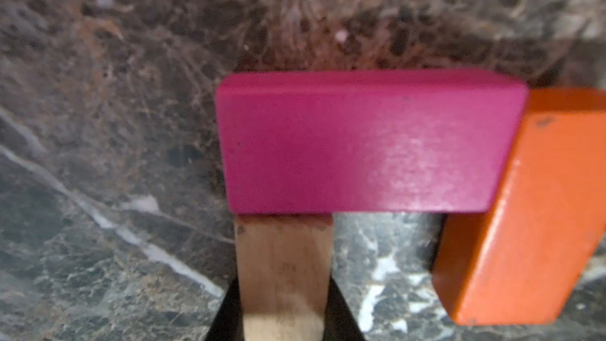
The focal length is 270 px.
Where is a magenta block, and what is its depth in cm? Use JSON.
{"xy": [361, 140], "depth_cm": 5.7}
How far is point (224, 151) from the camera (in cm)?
5.9
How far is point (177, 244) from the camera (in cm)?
9.0
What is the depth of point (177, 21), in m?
0.063
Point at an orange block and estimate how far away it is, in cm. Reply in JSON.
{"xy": [513, 255], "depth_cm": 6.8}
